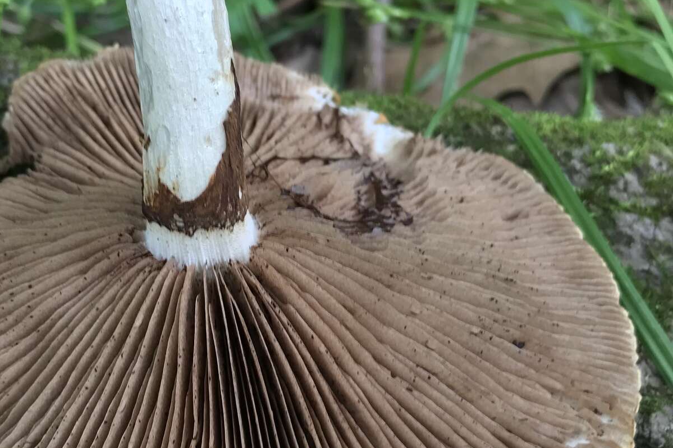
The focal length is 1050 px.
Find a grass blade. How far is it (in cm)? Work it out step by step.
Pixel: (512, 63)
Edges: (425, 128), (634, 38)
Span in pixels = √((634 - 425)² + (128 - 38)²) = 228 px
Actual span ≈ 2.9 cm
Depth = focal length · actual span / span in pixels = 1050 · 2.9 / 228 = 13.4 cm
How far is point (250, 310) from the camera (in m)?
0.099
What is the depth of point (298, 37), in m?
0.183
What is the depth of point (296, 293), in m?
0.099
